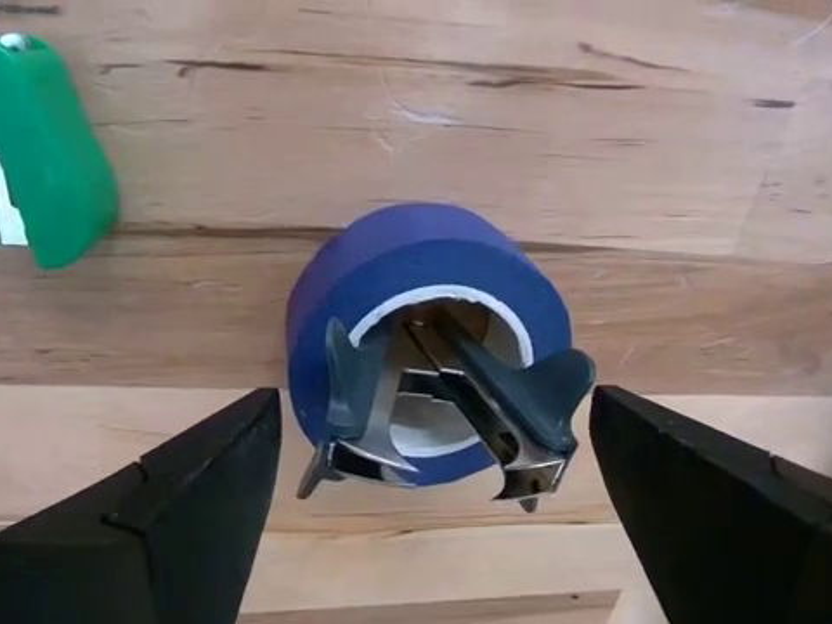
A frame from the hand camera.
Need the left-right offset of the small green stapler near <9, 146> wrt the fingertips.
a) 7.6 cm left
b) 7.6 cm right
a
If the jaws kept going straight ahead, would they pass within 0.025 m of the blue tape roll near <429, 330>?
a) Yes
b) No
a
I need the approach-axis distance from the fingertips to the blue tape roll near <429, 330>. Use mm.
12 mm
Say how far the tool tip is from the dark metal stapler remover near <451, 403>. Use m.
0.004 m
